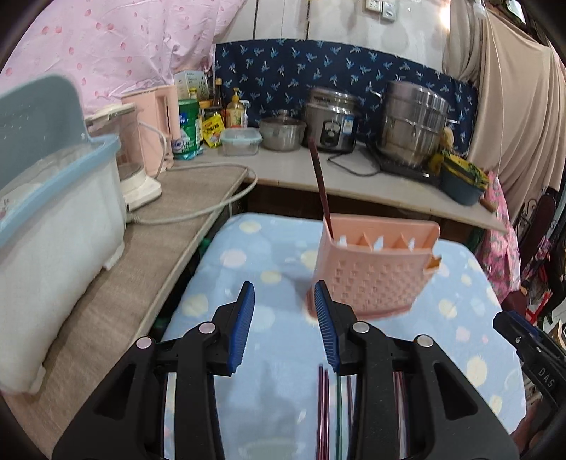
Q1. Can you measure the spot at pixel (x=156, y=290) to the spot at pixel (x=237, y=224) in mm? Reply in plain English.
A1. ~263 mm

Q2. Checking: how far is the spot at pixel (x=116, y=195) from my camera right now in mm? Reply in plain English.
A2. Its depth is about 233 mm.

Q3. How far back from the lens is the spot at pixel (x=204, y=60) in mm? Reply in plain English.
A3. Somewhere near 800 mm.

Q4. How far is the spot at pixel (x=204, y=60) from the spot at pixel (x=148, y=235) in mm? Reply in plain English.
A4. About 998 mm.

Q5. What's the range from the camera to the spot at pixel (x=148, y=235) in mm? Reply in plain English.
A5. The spot at pixel (x=148, y=235) sits about 329 mm away.

Q6. From where this photo was taken, how far away is the spot at pixel (x=156, y=290) in mm? Reply in plain English.
A6. 247 mm.

Q7. The spot at pixel (x=207, y=222) is how far from the camera in mm? Reply in plain English.
A7. Its depth is about 374 mm.

Q8. From this vantage point, how far off is the spot at pixel (x=418, y=287) in mm? Reply in plain English.
A8. Maybe 275 mm.

